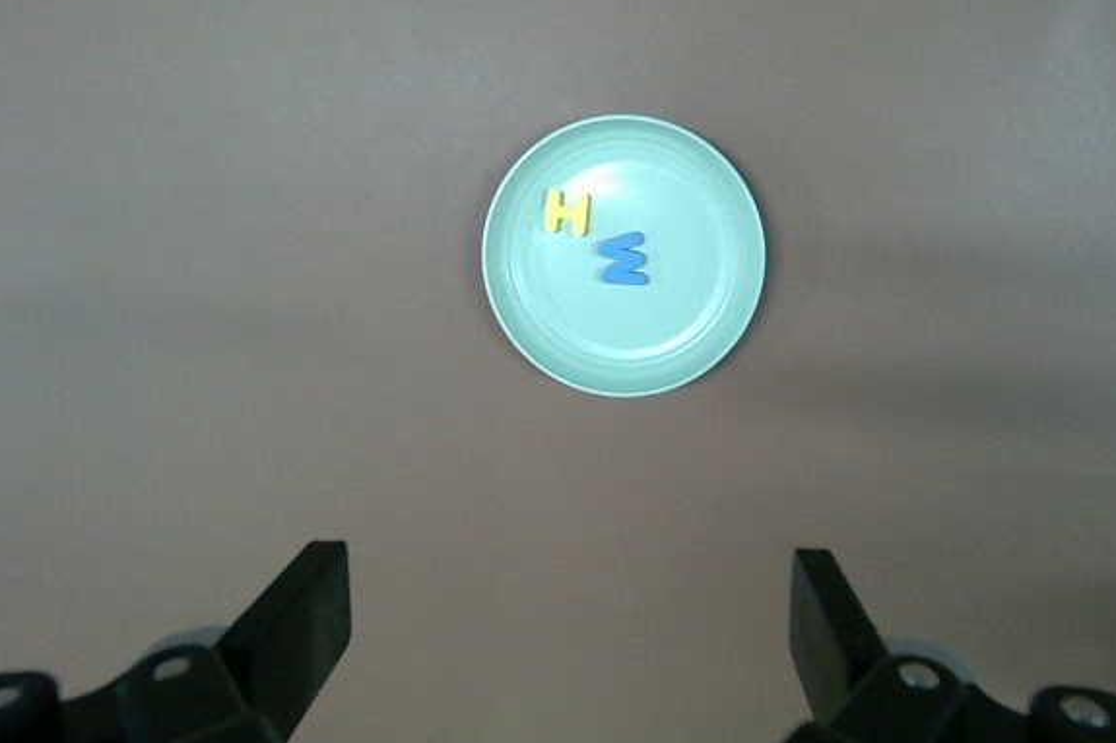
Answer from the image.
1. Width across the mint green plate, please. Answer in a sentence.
Measured across, the mint green plate comes to 199 millimetres.
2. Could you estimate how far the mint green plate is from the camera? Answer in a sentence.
The mint green plate sits 555 millimetres from the camera.
